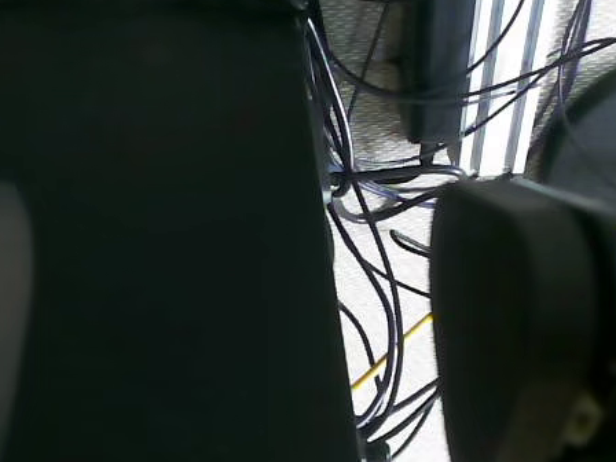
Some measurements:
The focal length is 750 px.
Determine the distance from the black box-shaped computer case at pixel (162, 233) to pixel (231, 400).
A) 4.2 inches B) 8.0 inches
A
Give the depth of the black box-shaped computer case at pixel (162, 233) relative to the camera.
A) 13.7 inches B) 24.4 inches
A
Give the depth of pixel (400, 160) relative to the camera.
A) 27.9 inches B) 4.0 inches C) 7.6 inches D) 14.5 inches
A
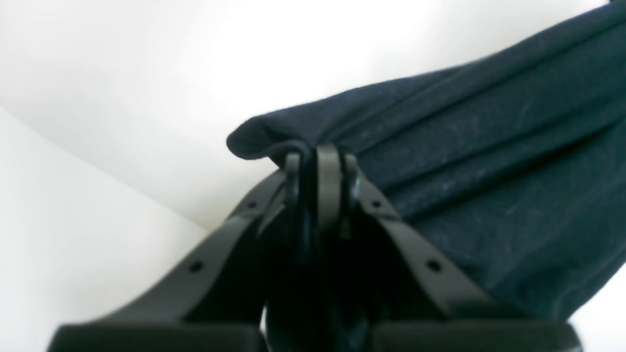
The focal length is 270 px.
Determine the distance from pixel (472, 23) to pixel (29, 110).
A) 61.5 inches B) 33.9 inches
B
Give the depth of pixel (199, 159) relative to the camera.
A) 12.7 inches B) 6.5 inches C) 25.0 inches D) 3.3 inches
C
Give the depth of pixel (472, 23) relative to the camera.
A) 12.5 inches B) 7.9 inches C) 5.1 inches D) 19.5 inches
D
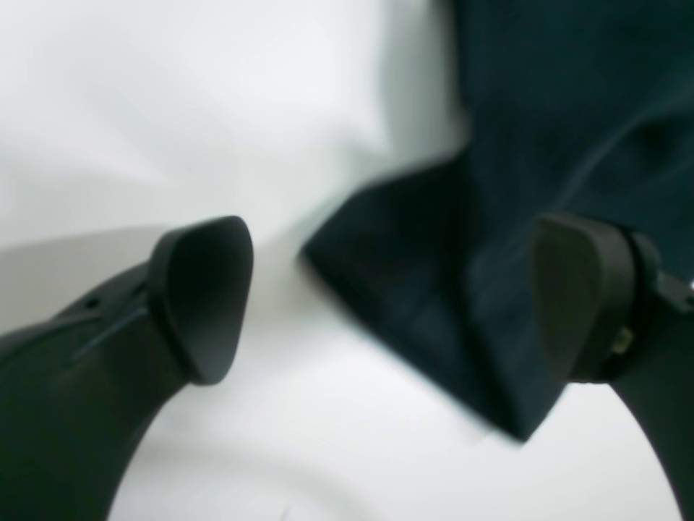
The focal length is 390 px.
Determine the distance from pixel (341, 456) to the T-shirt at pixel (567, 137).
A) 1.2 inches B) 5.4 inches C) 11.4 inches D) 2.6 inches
B
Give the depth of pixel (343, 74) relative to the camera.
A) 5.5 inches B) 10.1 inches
A
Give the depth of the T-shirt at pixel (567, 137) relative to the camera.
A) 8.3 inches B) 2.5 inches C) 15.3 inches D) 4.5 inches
D
